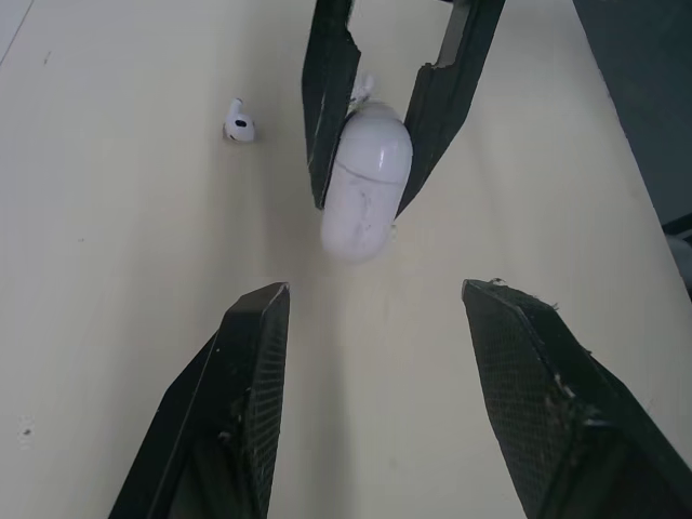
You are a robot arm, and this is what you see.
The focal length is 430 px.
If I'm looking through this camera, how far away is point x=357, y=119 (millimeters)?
110
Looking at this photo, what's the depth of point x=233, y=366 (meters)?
0.066
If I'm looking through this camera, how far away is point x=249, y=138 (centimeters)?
23.1
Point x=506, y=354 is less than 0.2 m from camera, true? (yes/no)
Yes
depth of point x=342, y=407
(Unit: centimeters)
17.5
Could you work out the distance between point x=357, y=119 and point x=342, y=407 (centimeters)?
11.7
